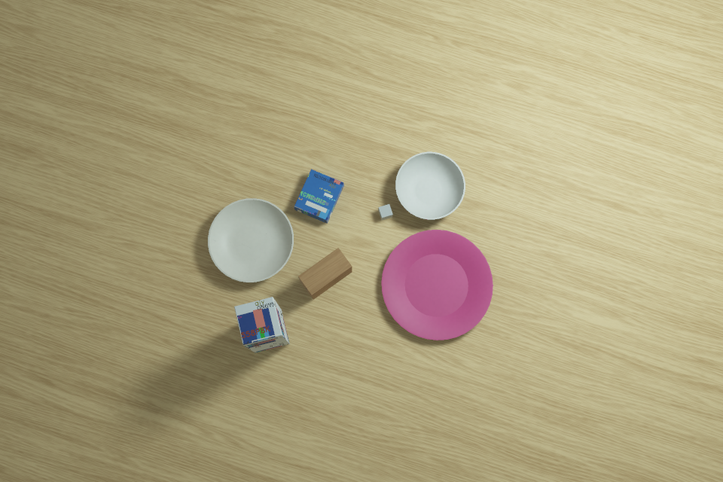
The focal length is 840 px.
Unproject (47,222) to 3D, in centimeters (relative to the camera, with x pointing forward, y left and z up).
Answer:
(168.0, 62.4, 3.7)

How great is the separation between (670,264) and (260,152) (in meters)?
0.851

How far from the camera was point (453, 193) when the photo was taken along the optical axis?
1689 millimetres

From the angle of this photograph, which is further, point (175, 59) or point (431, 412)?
point (175, 59)

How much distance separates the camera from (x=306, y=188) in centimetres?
167.2

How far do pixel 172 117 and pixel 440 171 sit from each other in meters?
0.558

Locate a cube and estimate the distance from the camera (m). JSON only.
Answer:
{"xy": [385, 212], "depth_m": 1.670}

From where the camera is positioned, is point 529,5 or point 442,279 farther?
point 529,5

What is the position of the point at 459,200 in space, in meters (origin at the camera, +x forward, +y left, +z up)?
(1.661, -0.193, 0.079)

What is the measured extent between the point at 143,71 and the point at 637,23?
3.412 ft

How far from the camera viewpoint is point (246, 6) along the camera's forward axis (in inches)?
70.01

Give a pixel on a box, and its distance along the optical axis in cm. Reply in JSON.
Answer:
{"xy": [261, 324], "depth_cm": 145.2}

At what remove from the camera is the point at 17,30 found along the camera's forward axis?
1761mm

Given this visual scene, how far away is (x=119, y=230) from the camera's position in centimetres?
167.9

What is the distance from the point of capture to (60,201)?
1.689 m

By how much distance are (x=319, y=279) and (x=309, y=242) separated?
112 millimetres

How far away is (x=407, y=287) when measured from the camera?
5.446 ft

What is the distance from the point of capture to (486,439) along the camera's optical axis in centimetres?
160.8

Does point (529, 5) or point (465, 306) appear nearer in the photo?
point (465, 306)
